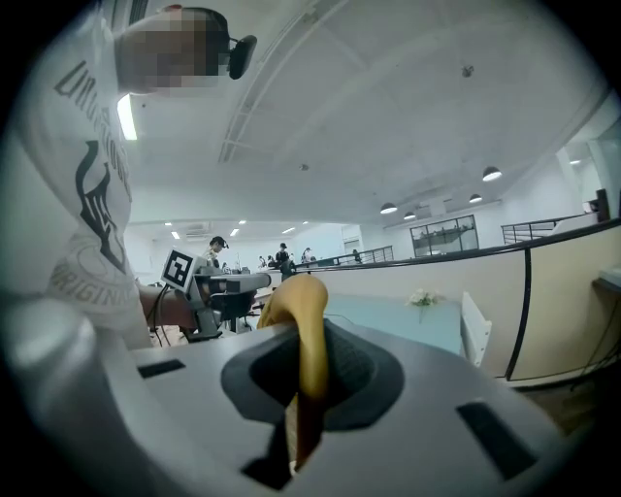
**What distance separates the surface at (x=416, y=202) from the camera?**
Close to 213.4 in.

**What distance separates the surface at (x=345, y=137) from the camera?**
Close to 104.4 in.

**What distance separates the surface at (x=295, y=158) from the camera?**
Close to 122.3 in.

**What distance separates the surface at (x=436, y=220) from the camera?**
Close to 204.6 in.

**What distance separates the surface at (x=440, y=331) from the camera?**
Close to 17.9 in.

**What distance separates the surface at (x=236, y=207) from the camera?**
Close to 116.4 in.

